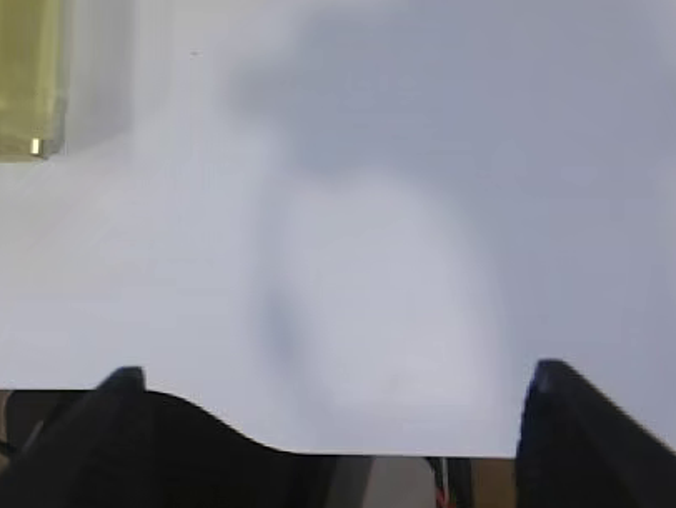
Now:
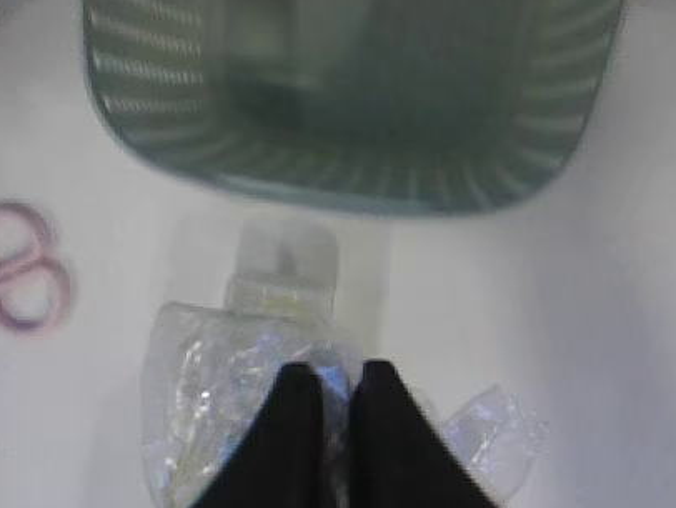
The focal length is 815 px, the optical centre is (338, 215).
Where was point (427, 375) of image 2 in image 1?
out of view
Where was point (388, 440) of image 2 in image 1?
on the gripper
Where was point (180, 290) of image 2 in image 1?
out of view
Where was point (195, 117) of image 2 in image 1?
out of view
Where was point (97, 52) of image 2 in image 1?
out of view
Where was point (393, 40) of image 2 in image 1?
out of view
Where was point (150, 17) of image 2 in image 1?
out of view
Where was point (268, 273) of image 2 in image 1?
out of view
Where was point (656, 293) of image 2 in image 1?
out of view
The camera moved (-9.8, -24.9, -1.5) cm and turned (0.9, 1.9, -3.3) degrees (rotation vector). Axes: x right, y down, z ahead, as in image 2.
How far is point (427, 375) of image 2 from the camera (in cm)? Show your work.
Same point in image 1: out of view, so can't triangulate
Depth by eye ≈ 32.5 cm
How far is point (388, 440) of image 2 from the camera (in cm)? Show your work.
Same point in image 1: it moves with the camera, so can't triangulate
Depth by eye ≈ 9.4 cm
